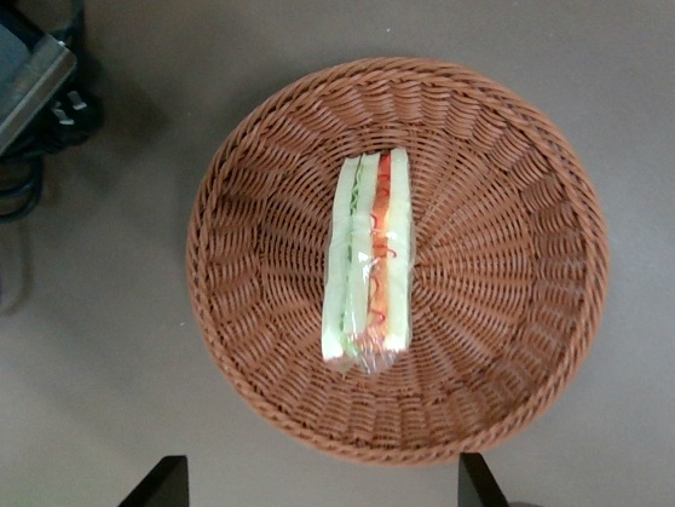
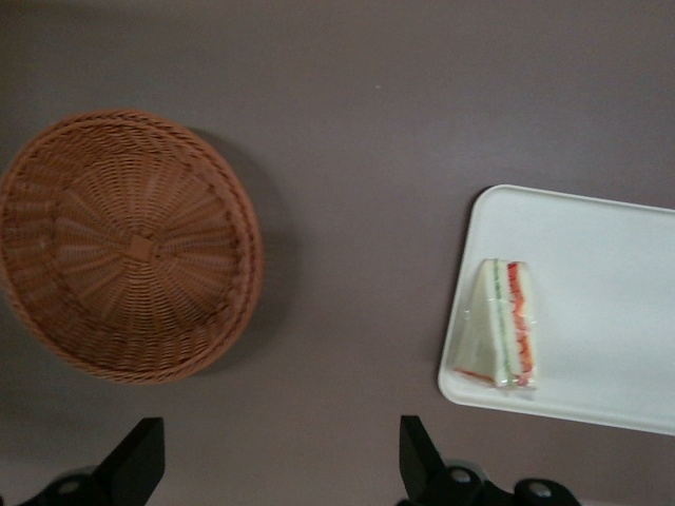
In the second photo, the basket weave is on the left.
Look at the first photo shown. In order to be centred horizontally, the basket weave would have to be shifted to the left.
